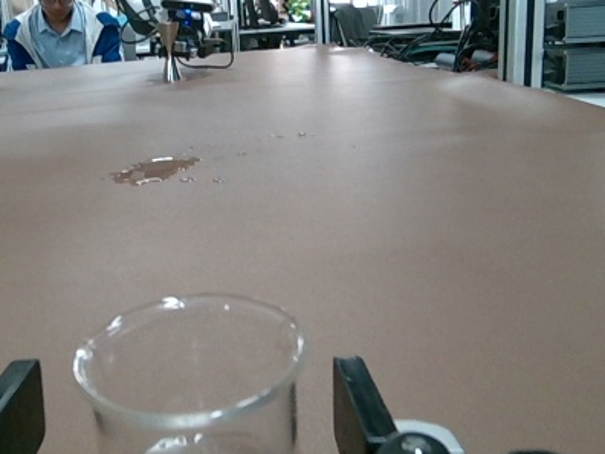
(1) If y coordinates were measured upward from the bottom edge of the photo, which of the spill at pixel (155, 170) or the cup would have the smaller y?
Solution: The cup
(2) If air were blown at the cup from the outside inward toward the photo's middle, which way would the cup be pushed, left or right?
Solution: Right
(3) Moving the spill the least distance sideways to touch a side border, which border, right or left, would it touch?
Solution: Left
(4) Would shoving the spill leftward bring it closer to the middle of the picture?
Solution: No
